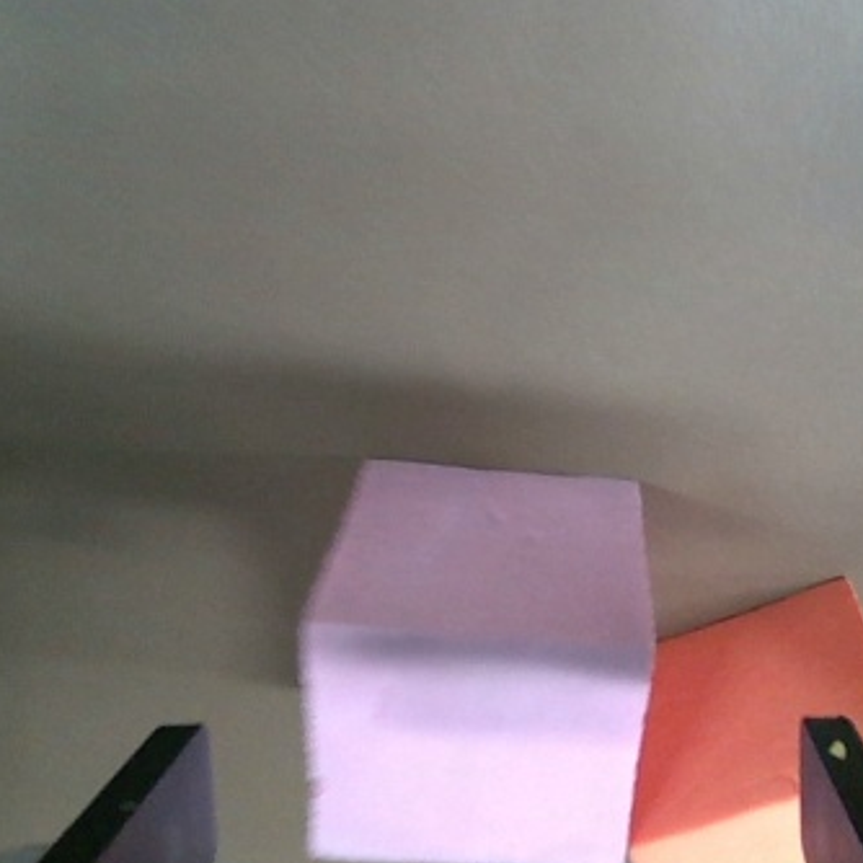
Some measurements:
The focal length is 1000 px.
Would a robot that believes the pink block at [479, 616] is further right than the orange block at [737, 680] in this view be mistaken?
Answer:
yes
If the pink block at [479, 616] tows the orange block at [737, 680] behind it, which way is the pair heading in the image, left or right?
Answer:
left
